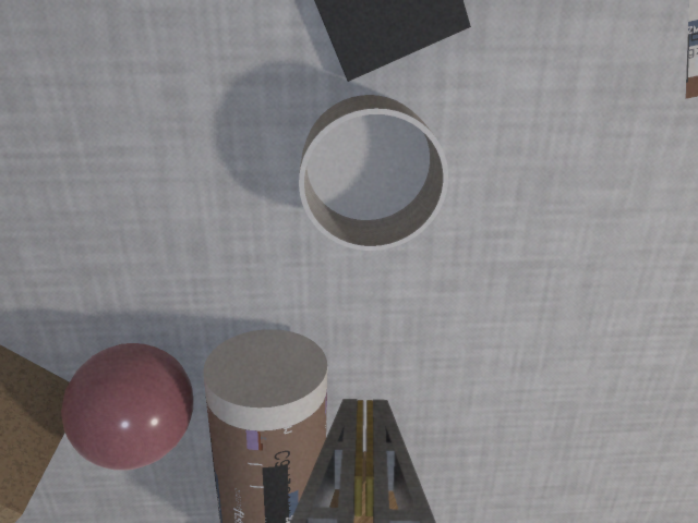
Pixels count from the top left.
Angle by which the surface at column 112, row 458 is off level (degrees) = 9
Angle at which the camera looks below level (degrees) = 61
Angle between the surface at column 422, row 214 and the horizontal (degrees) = 89
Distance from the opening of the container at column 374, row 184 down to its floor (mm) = 29
